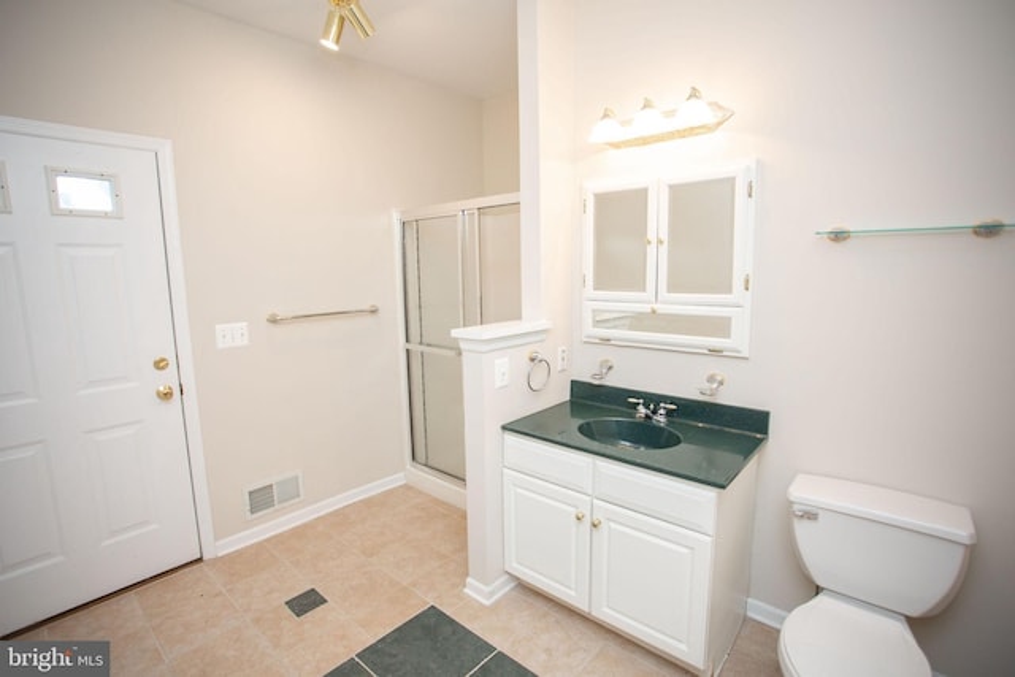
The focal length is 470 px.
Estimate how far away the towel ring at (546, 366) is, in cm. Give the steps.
Opposite edges: (540, 352), (536, 393)
Actual size ≈ 19.2 cm
Apparent size = sqrt((540 - 536)^2 + (393 - 352)^2) = 41 px
Distance from the camera = focal length * actual size / apparent size = 470 * 19.2 / 41 = 220.1 cm
